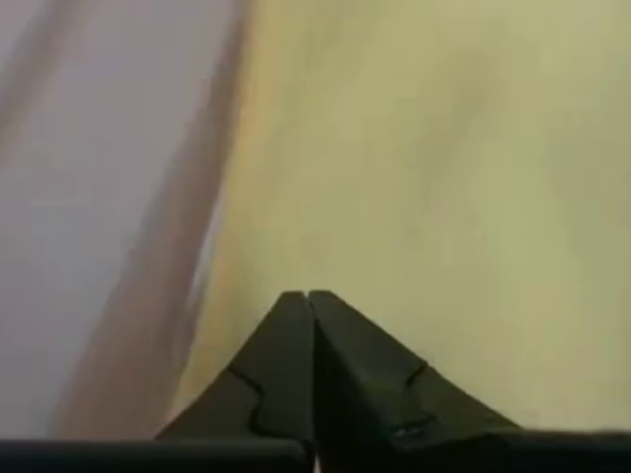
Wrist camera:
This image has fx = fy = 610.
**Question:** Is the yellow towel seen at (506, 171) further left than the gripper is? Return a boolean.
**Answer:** False

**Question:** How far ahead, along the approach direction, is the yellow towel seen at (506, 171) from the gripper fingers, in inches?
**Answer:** 1.4 in

